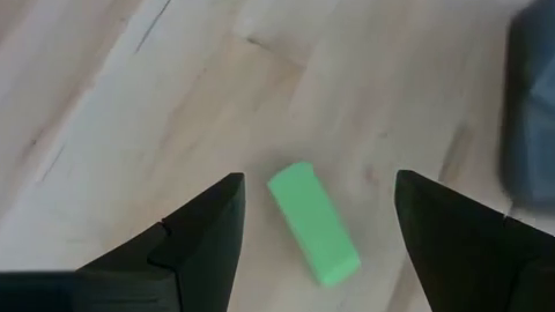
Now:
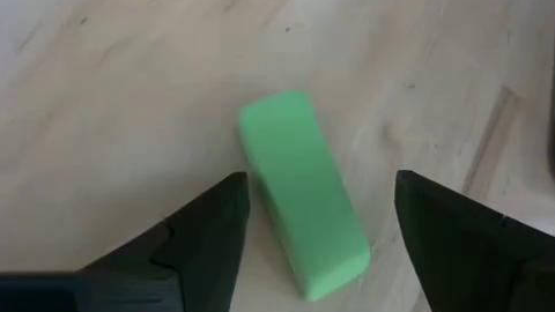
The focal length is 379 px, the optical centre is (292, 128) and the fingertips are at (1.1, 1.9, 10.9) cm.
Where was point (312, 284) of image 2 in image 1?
[325, 276]
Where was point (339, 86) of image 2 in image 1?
[333, 148]
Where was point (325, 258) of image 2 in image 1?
[329, 259]
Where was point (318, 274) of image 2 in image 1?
[326, 269]
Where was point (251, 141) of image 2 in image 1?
[279, 200]
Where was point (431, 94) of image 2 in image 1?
[401, 138]
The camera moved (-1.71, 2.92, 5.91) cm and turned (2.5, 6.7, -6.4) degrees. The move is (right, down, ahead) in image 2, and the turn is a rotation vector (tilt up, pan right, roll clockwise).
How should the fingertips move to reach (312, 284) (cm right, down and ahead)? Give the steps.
Match in image 1: (325, 276)
Lens distortion: small
Corrected for the turn = (325, 276) rotated by (-2.5, -6.7, 6.4) degrees = (263, 296)
Disparity in x = 263 - 312 = -49 px
Pixels from centre = 263 - 292 = -29 px
Depth = (focal length * move right - pixels from centre * move ahead) / disparity = (379 * (-1.71) - (-29) * 5.91) / (-49) = (-648.09 - (-171.39)) / (-49) = -476.7 / (-49) = 9.7 cm
Right of the camera = (x - centre x) * depth / focal length = (312 - 292) * 9.7 / 379 = 0.5 cm
Down from the camera = (y - centre y) * depth / focal length = (284 - 128) * 9.7 / 379 = 4.0 cm
Offset = (right, down, depth) - fingertips = (0.5, 4.0, 9.7) - (1.1, 1.9, 10.9) = (-0.6, 2.1, -1.2) cm
Between the fingers? maybe
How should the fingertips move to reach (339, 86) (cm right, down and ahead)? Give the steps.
Match in image 1: (333, 148)
Lens distortion: small
Corrected for the turn = (333, 148) rotated by (-2.5, -6.7, 6.4) degrees = (285, 166)
Disparity in y = 166 - 86 = 80 px
Pixels from centre = 166 - 128 = 38 px
Depth = (focal length * move down - pixels from centre * move ahead) / disparity = (379 * 2.92 - 38 * 5.91) / 80 = (1106.68 - 224.58) / 80 = 882.1 / 80 = 11.0 cm
Right of the camera = (x - centre x) * depth / focal length = (339 - 292) * 11.0 / 379 = 1.4 cm
Down from the camera = (y - centre y) * depth / focal length = (86 - 128) * 11.0 / 379 = -1.2 cm
Offset = (right, down, depth) - fingertips = (1.4, -1.2, 11.0) - (1.1, 1.9, 10.9) = (0.3, -3.1, 0.1) cm
Between the fingers? no
